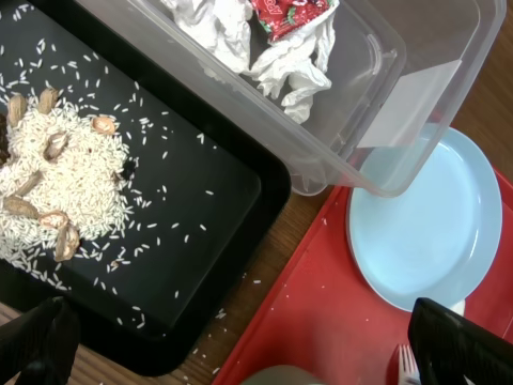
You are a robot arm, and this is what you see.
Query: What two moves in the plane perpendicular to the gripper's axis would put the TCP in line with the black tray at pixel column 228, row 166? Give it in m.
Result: The in-plane displacement from the gripper axis to the black tray at pixel column 228, row 166 amounts to 0.013 m to the left and 0.038 m down.
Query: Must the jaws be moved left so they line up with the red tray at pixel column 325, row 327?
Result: No
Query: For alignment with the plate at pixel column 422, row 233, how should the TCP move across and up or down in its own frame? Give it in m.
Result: The in-plane displacement from the gripper axis to the plate at pixel column 422, row 233 amounts to 0.183 m to the right and 0.121 m down.
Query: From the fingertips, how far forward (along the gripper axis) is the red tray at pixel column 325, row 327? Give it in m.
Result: Roughly 0.167 m ahead of the tips.
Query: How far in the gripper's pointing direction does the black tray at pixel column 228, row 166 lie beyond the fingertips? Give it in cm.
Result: About 20.7 cm.
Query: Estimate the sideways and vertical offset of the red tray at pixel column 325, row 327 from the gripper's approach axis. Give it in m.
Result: In the gripper's own frame, pointing the fingers straight at the red tray at pixel column 325, row 327 calls for a shift of 0.077 m to the right and 0.185 m down.
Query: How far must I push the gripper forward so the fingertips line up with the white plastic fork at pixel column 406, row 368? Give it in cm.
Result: Looks like 16.3 cm.
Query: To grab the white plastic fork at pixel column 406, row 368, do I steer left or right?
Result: The answer is right.
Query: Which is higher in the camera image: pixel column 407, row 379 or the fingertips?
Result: The fingertips are higher in the camera image.
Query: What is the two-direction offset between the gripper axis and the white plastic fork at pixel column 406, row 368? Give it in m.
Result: It's 0.164 m to the right and 0.238 m down in the gripper's frame.
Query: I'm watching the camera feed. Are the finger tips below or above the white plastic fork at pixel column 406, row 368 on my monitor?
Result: The finger tips appear above the white plastic fork at pixel column 406, row 368 in the picture.
